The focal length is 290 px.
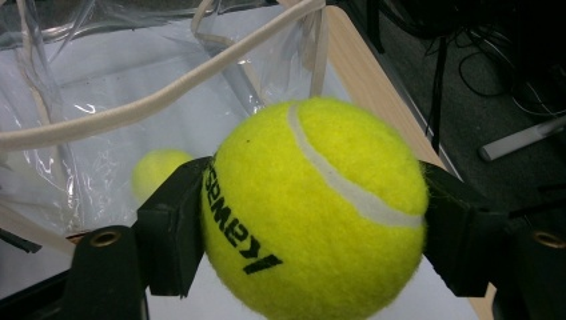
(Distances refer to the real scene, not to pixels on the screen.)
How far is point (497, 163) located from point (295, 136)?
1490 millimetres

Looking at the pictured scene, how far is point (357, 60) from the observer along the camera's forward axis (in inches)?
18.49

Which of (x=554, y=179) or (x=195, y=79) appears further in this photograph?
(x=554, y=179)

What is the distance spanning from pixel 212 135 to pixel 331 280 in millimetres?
310

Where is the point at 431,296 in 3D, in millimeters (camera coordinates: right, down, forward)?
(169, 155, 326)

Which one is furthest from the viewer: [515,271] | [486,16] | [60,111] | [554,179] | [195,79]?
[486,16]

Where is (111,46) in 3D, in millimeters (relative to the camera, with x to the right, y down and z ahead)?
(-215, -143, 362)

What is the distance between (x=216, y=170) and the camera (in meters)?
0.079

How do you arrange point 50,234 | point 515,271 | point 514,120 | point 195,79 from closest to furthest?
point 515,271 < point 195,79 < point 50,234 < point 514,120

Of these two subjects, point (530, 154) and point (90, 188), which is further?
point (530, 154)

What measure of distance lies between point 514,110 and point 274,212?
174.2 centimetres

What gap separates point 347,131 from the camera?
0.071 metres

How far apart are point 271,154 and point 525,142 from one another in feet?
5.271

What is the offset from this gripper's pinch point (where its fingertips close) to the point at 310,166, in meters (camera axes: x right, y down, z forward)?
(-0.002, -0.005, -0.046)

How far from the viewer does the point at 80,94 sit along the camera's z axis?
1.119 feet

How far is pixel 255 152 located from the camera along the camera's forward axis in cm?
7.3

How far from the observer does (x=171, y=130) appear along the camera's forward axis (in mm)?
345

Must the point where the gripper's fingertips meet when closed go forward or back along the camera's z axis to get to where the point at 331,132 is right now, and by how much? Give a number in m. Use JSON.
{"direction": "back", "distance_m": 0.042}

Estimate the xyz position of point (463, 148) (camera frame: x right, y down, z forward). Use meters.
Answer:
(0.778, -0.047, 1.238)

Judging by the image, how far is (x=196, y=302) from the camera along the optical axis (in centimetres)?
28.2

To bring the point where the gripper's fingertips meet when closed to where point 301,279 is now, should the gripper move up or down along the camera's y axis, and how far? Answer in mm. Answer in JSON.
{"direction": "down", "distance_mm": 19}

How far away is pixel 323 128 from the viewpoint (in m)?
0.072

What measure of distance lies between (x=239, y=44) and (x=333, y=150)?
105mm

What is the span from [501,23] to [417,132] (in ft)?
5.350

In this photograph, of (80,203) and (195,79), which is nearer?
(195,79)

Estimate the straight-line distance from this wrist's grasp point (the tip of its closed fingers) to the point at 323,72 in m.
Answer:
0.145

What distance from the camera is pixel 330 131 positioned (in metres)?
0.071
